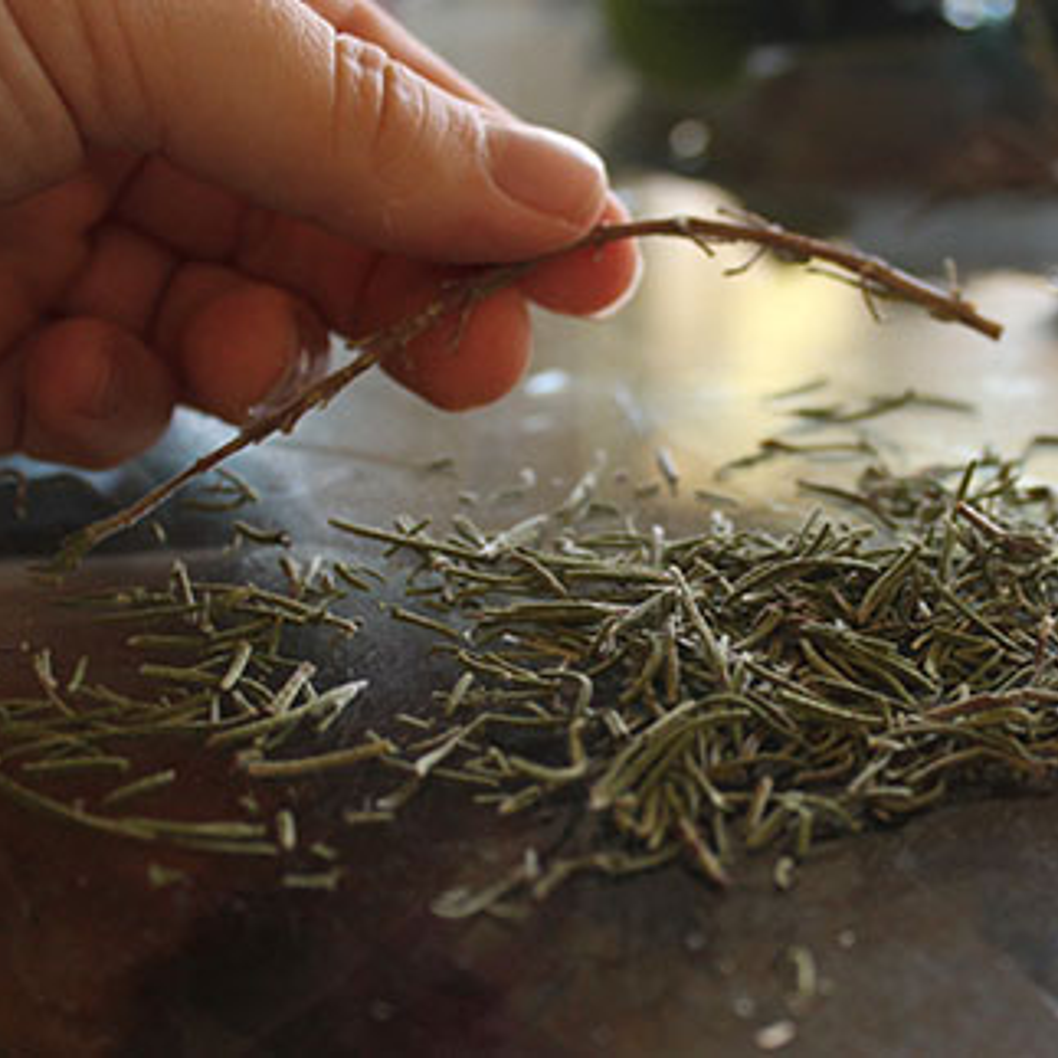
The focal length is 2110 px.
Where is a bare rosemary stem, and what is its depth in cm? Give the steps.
Pixel: (502, 276)
Edges: (50, 565), (961, 296)
Size in the image = sqrt((961 - 50)^2 + (565 - 296)^2) = 950 px
Actual size ≈ 11.8 cm
Depth = focal length * actual size / size in the image = 2110 * 11.8 / 950 = 26.2 cm
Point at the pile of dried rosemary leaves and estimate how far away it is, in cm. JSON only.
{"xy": [663, 669], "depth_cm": 23.4}
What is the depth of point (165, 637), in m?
0.248
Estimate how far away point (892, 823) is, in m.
0.217
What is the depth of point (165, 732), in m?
0.229
